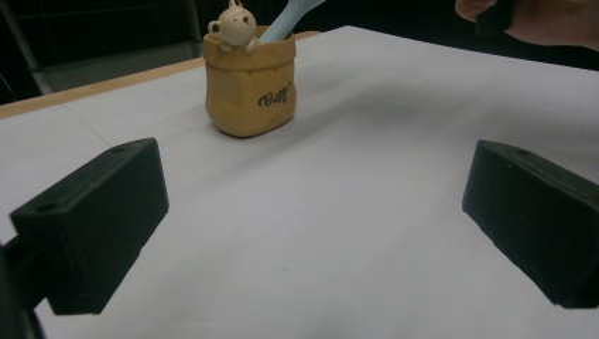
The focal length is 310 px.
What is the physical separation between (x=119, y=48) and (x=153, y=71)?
1325 millimetres

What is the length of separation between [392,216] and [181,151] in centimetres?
17.2

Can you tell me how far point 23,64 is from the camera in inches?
47.58

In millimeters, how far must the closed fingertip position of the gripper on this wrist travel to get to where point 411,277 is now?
95

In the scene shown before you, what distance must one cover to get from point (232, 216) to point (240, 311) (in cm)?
6.3

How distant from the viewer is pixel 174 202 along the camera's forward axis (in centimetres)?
20.2

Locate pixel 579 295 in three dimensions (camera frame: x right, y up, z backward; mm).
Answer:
(56, -25, -61)

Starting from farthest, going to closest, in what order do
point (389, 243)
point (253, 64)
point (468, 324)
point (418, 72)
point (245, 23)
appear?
point (418, 72) → point (253, 64) → point (245, 23) → point (389, 243) → point (468, 324)

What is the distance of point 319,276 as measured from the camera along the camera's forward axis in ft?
0.521

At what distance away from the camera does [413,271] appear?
0.531ft

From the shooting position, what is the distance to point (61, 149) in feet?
0.825

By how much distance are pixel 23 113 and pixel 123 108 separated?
0.121 meters

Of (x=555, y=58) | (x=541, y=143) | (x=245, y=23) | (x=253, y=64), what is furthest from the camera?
(x=555, y=58)

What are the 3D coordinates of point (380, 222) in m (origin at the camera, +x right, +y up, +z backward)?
(0.050, -0.032, -0.191)

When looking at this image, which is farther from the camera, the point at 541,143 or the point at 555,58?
the point at 555,58

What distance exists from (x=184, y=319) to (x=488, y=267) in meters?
0.157

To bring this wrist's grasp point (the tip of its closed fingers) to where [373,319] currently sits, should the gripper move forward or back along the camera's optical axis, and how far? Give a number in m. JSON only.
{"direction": "forward", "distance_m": 0.033}

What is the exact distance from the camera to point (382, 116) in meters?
0.310

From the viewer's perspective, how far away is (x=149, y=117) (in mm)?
299

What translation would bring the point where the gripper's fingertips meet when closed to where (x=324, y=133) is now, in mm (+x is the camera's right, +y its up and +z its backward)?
(17, 29, -172)

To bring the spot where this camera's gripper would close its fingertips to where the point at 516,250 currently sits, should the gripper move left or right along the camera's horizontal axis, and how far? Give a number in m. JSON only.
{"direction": "right", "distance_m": 0.048}

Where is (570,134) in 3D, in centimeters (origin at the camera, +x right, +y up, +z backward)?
(25.3, 3.3, -28.6)

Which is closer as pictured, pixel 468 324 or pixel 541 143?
pixel 468 324

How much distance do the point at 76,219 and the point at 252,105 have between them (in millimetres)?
204

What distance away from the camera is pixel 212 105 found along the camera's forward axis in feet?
0.866

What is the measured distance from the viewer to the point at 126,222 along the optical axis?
7.0 cm

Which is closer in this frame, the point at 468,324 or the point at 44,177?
the point at 468,324
